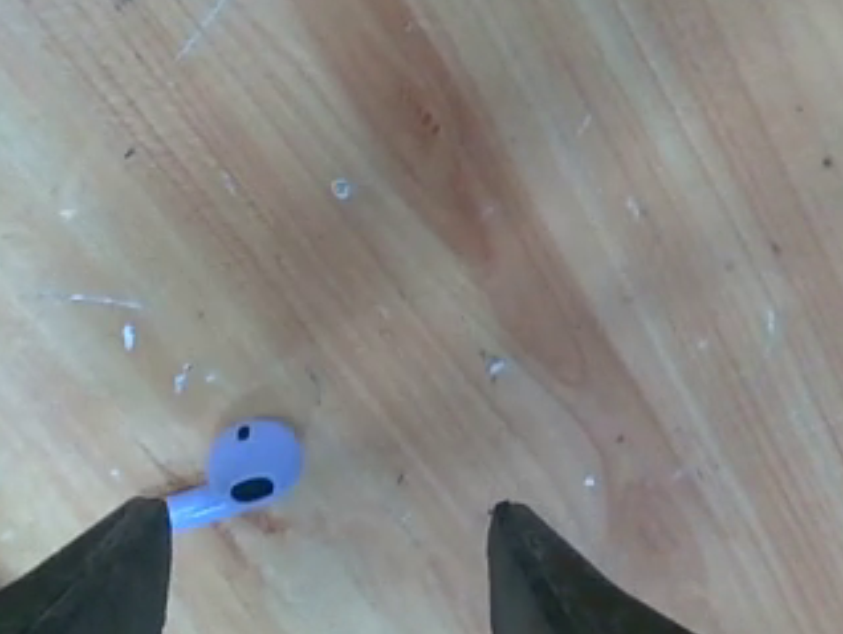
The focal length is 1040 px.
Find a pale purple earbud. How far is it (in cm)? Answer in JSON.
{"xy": [258, 452], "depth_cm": 16.6}
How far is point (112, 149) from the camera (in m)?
0.146
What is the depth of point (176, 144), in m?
0.147
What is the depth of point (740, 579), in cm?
19.7
